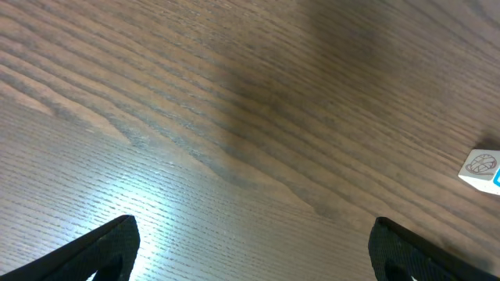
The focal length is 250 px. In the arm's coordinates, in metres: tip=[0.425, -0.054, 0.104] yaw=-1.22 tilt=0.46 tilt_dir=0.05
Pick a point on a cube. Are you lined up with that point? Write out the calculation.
Cube: pixel (480, 174)
Where the gripper would land: (230, 180)
Error right in the image ~ 0.211 m
Error up in the image ~ 0.004 m
Image right, in the arm's axes = (cos(yaw), sin(yaw)) = (cos(-1.22), sin(-1.22)) = (0.344, -0.939)
Image up, in the arm's axes = (-sin(yaw), cos(yaw)) = (0.939, 0.344)
Move = error right * image right + error up * image up = 0.211 * (0.344, -0.939) + 0.004 * (0.939, 0.344) = (0.076, -0.197) m
New position = tip + move = (0.425, -0.054) + (0.076, -0.197) = (0.501, -0.251) m
Distance to move = sqrt(0.076**2 + (-0.197)**2) = 0.211 m
Lined up (within 0.02 m)? 0.211 >= 0.02, so no
